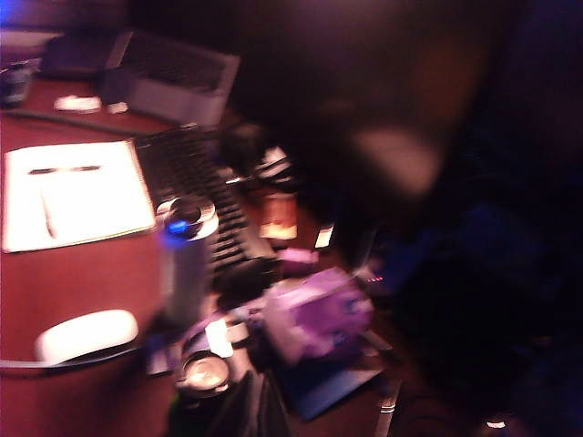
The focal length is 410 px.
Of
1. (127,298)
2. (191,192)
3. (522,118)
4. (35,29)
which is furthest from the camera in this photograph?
(35,29)

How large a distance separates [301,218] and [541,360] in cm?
47.7

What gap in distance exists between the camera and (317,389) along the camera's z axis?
0.560m

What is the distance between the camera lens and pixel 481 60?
1.584 ft

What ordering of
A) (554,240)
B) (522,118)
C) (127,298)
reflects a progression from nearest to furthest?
(127,298) < (554,240) < (522,118)

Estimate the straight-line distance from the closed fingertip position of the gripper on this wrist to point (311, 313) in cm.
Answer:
47.5

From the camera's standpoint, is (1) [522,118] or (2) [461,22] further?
(1) [522,118]

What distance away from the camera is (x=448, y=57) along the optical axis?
518mm

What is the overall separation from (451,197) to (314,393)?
0.610 metres

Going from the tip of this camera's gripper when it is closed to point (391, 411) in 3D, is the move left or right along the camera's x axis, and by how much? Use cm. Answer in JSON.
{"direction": "right", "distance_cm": 13.7}

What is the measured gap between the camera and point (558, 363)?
554 mm

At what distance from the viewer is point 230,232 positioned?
0.732m

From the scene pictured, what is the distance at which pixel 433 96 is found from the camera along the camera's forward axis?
548mm

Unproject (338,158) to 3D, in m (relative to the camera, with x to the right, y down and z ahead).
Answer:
(0.077, -0.108, 0.769)

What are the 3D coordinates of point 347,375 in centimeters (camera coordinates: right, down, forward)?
(7.1, 22.1, 58.1)

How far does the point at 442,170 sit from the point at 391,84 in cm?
15.2

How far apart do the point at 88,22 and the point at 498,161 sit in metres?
1.229

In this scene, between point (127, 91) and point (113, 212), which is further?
point (127, 91)

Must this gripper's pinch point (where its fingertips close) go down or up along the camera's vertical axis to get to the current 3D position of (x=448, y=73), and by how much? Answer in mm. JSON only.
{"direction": "up", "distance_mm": 218}

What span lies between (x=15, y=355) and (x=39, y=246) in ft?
0.641

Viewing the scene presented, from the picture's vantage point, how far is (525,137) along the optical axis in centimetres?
103.4

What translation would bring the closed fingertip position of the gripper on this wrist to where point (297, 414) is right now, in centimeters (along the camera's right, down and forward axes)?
(1.0, 21.7, 44.0)

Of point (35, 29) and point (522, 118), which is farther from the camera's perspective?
point (35, 29)

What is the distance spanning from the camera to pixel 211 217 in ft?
1.689

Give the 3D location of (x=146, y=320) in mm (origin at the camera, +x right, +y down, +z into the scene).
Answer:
(-219, 150, 605)

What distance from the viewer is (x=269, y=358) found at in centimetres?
58.2

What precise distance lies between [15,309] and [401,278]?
0.599m
